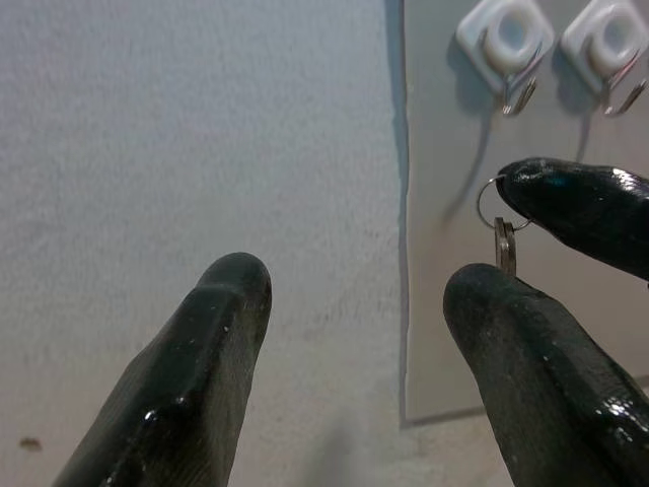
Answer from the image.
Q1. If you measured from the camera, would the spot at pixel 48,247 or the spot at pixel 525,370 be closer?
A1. the spot at pixel 525,370

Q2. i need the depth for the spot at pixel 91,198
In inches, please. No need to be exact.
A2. 7 inches

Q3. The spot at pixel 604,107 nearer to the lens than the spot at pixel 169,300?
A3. no

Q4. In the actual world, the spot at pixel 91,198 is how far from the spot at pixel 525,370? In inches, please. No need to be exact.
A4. 7 inches

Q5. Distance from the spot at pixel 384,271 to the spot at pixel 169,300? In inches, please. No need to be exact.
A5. 4 inches

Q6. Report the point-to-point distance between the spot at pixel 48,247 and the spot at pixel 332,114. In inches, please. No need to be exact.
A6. 6 inches

